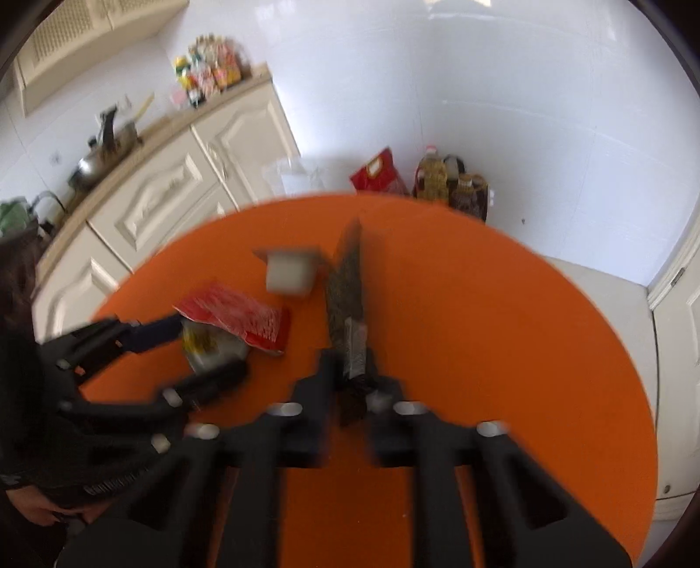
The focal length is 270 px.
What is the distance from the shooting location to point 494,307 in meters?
0.129

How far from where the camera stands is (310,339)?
14.4cm

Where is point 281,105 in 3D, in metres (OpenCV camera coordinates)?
(-0.252, -0.735, 0.883)

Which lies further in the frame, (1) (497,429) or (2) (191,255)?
(2) (191,255)

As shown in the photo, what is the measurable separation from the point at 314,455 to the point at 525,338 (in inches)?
4.49

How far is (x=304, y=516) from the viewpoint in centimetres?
8.9

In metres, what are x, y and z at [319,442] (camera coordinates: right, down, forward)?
(-0.007, 0.046, 0.070)

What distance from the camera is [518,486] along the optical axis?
1.80 inches

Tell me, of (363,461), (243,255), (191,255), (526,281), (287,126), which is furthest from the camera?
(287,126)

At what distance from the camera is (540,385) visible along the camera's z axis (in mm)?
97

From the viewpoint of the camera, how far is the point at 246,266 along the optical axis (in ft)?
0.656

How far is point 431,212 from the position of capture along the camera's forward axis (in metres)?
0.186

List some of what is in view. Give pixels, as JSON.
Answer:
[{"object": "white wrapper", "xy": [213, 343]}, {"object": "black snack wrapper", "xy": [347, 297]}]

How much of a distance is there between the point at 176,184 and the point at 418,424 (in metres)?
0.835

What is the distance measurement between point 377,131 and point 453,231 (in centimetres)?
85.4

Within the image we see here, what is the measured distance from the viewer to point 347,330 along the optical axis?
0.383 ft

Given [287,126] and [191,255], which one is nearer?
[191,255]

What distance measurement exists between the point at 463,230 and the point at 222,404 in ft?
0.608
